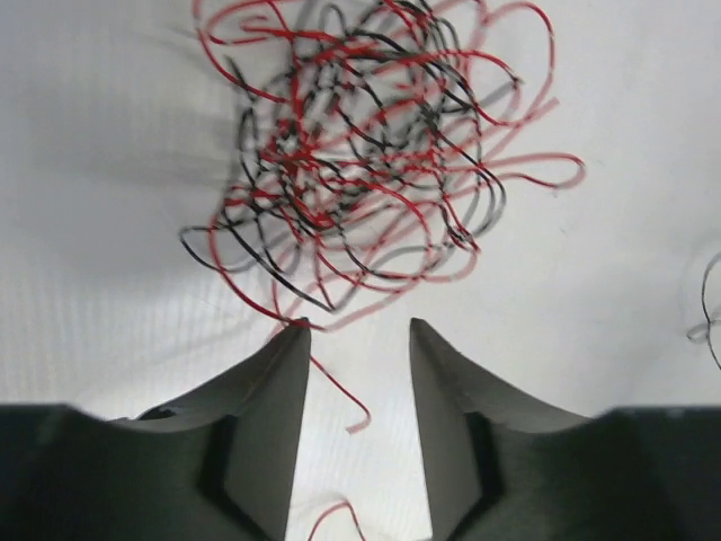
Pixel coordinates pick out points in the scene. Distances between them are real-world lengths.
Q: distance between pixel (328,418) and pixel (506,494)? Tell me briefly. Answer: About 7.2 inches apart.
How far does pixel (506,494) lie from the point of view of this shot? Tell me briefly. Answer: 2.1 inches.
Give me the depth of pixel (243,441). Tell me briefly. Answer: Depth: 2.8 inches.
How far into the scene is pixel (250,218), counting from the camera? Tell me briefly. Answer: 6.9 inches, roughly.
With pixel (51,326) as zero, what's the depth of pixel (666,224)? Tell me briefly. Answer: Around 4.9 inches deeper.
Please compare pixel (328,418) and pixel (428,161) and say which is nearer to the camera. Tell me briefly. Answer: Looks like pixel (428,161).
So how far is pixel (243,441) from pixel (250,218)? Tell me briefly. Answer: Roughly 4.6 inches.
